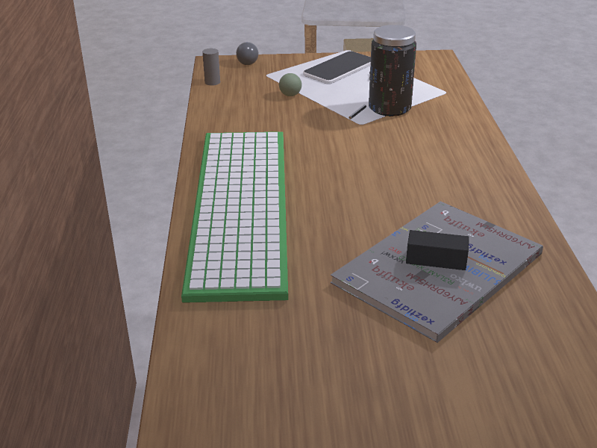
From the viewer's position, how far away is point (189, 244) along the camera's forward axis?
3.419 feet

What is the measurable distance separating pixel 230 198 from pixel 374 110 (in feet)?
1.278

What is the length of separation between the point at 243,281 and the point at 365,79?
2.268ft

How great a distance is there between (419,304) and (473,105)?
1.997 feet

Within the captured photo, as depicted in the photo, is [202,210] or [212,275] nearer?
[212,275]

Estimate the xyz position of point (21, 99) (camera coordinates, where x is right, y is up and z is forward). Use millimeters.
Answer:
(-428, 192, 1210)

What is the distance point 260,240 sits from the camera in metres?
1.042

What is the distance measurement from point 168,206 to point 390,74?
1.717 metres

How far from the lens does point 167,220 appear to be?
2.840 m

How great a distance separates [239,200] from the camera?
3.711 feet

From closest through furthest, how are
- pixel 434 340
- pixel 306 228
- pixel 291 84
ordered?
pixel 434 340, pixel 306 228, pixel 291 84

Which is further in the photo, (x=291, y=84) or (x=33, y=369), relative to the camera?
(x=291, y=84)

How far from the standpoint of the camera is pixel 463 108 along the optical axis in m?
1.417

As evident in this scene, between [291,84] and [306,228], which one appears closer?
[306,228]

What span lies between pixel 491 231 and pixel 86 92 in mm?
978

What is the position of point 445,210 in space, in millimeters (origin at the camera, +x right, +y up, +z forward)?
(208, 18, 1106)

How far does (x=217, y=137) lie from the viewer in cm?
129.2

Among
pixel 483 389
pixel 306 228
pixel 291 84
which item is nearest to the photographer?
pixel 483 389

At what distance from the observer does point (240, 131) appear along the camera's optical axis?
52.94 inches

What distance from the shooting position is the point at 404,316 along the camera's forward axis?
0.921 m

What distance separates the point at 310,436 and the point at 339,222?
39.0cm

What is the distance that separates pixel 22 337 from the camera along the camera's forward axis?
1174 mm

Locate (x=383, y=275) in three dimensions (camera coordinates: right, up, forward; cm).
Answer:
(10.7, -6.5, 98.1)
